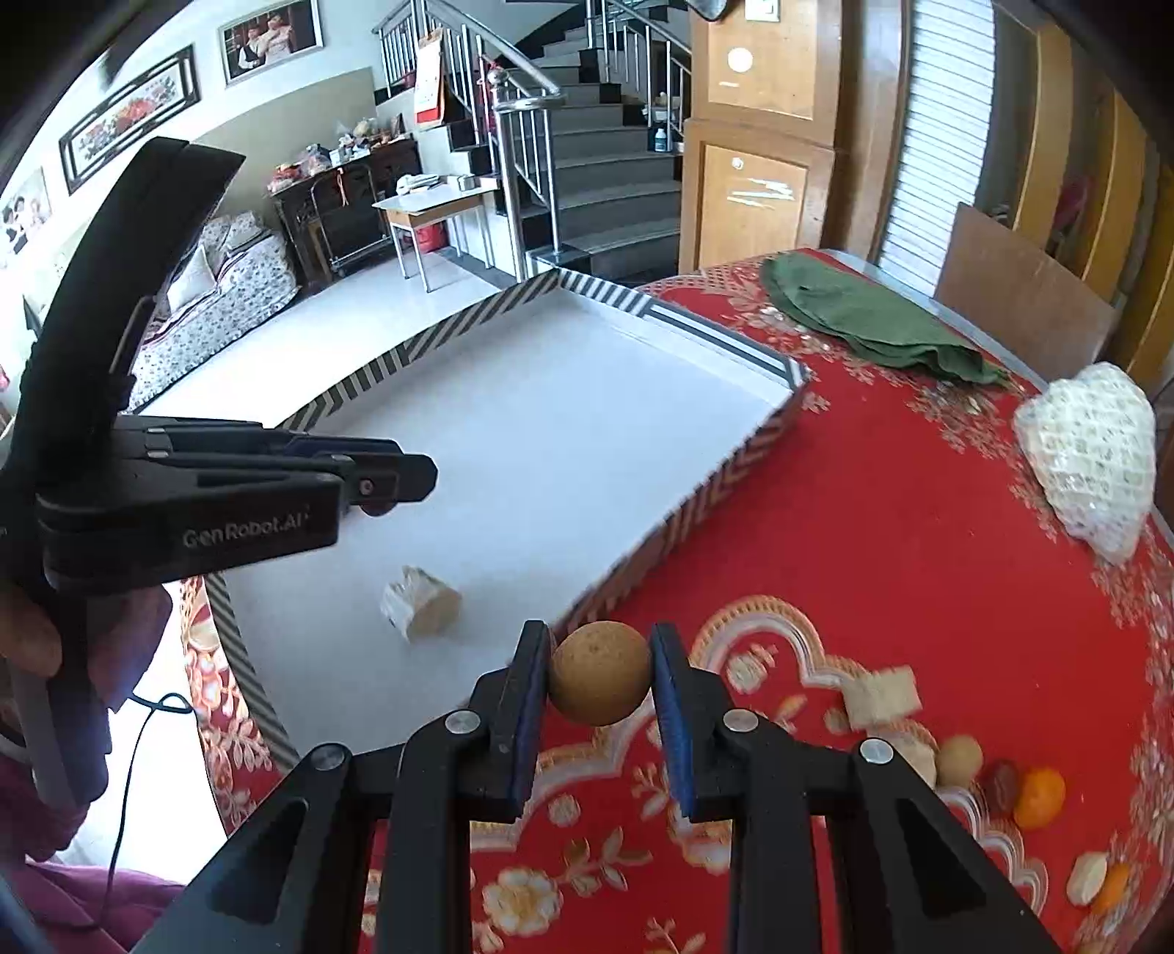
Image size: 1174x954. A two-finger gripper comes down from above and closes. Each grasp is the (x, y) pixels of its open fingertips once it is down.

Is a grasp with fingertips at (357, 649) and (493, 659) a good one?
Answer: No

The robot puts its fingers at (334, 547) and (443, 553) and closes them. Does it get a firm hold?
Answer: No

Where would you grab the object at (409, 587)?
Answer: [[384, 650], [470, 576]]

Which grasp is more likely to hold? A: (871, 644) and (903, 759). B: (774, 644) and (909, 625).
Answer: A

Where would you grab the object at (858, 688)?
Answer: [[855, 658], [876, 753]]

